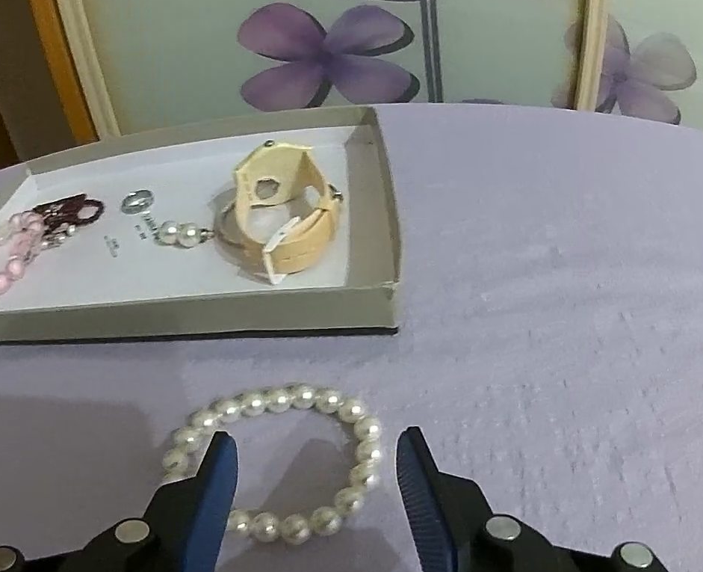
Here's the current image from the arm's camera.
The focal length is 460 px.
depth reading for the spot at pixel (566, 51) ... 630 mm
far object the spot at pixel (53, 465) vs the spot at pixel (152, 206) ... the spot at pixel (152, 206)
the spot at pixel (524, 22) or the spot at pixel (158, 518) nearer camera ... the spot at pixel (158, 518)
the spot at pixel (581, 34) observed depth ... 606 mm
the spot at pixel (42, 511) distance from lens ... 130 mm
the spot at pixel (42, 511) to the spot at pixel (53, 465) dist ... 21 mm
